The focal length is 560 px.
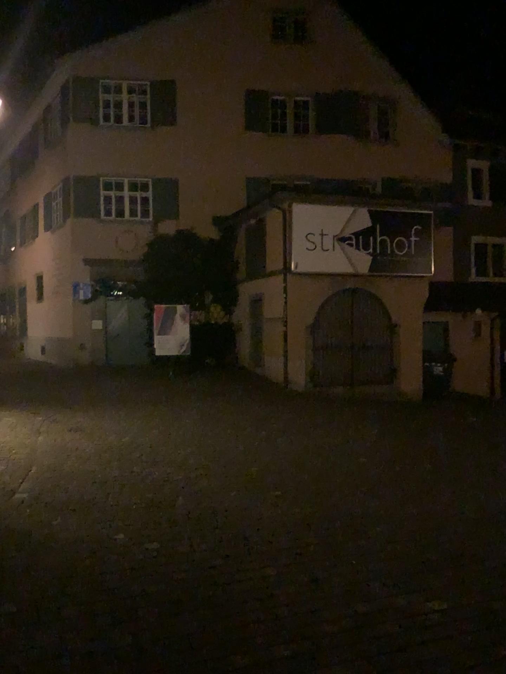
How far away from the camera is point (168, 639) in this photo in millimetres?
2574

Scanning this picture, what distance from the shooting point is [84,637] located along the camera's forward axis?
8.41ft

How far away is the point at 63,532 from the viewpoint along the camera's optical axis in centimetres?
377

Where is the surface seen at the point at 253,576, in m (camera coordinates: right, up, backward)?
(0.01, -1.44, -3.27)

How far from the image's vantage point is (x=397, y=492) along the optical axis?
4984mm

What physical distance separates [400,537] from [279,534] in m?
0.86

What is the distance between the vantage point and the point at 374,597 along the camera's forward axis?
308cm

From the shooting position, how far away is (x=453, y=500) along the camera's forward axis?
4.83m

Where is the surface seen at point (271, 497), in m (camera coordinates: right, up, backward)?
(0.17, -1.42, -4.75)

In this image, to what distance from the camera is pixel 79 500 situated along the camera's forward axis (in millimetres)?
4383

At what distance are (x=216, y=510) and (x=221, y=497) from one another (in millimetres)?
333

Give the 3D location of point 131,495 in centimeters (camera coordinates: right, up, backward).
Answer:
(-98, -135, -458)

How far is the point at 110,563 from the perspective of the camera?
334 centimetres

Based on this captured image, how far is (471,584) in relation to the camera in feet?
10.9

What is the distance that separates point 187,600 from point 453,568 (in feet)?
5.56
